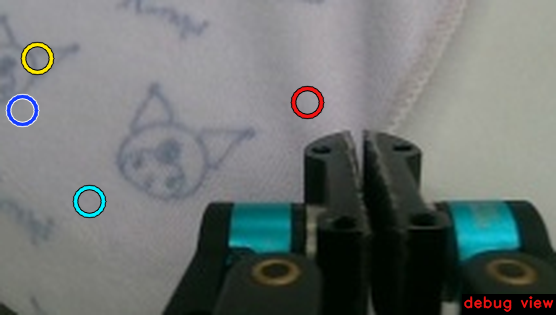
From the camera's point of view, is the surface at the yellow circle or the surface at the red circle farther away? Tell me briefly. The surface at the yellow circle is deeper.
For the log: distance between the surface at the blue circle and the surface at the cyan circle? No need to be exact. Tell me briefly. Roughly 3 centimetres in a straight line.
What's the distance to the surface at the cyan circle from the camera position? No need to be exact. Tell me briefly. Its depth is about 12 centimetres.
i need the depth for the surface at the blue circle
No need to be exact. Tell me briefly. Looks like 13 centimetres.
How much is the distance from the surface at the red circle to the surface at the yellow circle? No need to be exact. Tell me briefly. They're about 7 centimetres apart.
